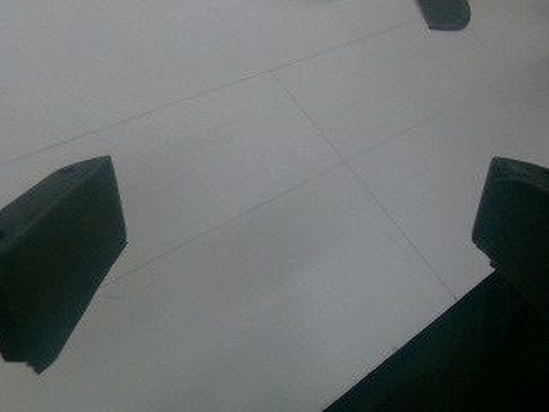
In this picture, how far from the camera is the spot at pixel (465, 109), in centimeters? Depth: 29.1 cm.
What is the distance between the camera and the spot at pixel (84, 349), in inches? Roughly 6.7 in.
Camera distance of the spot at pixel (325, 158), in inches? The spot at pixel (325, 158) sits about 9.7 in away.
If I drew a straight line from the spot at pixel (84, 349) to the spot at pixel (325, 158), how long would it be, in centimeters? I'd say 17.3 cm.
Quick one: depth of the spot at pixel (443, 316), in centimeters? Roughly 20.8 cm from the viewpoint.
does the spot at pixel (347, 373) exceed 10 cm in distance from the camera Yes
